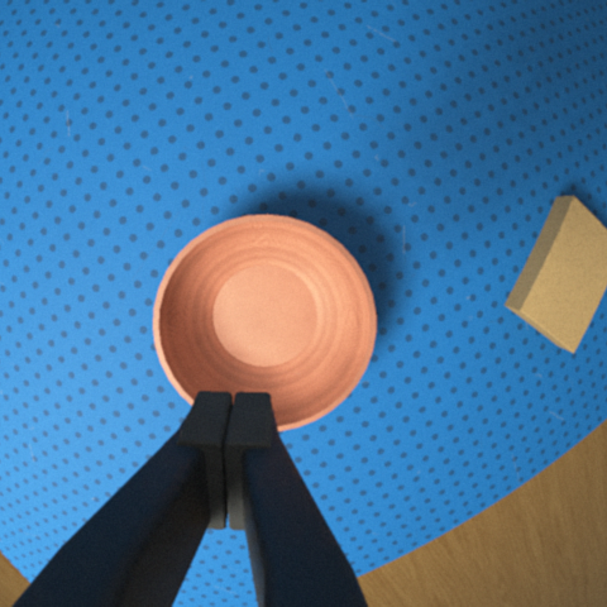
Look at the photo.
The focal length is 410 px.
Prompt: Please estimate the fingertips' distance from the box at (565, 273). A rough figure will do. Tell me briefly.
Response: 23 cm from the fingertips.

Prompt: Tell me how the hand must move, in its own frame, to be at the bowl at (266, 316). A rough figure will do. Reply in plain English.
Response: To get to the bowl: 1 cm right, 0 cm up and 13 cm forward.

Prompt: Sideways distance, fingertips to the point at (582, 387)? A rough figure will do. Tell me briefly.
Response: About 25 cm right.

Prompt: Forward gap along the gripper's pointing direction between gripper tips and the point at (582, 387)? A rough figure will do. Tell me briefly.
Response: Roughly 13 cm.

